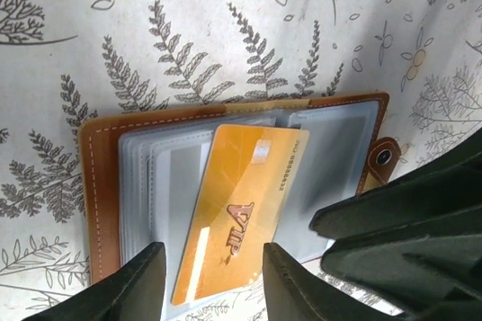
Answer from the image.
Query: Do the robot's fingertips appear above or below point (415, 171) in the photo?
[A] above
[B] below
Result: [B] below
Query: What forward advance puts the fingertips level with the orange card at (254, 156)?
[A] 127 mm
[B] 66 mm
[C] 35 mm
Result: [C] 35 mm
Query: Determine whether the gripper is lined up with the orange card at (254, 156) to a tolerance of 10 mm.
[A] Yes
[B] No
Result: [B] No
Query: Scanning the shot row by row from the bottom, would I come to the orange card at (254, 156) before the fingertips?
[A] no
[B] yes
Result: [A] no
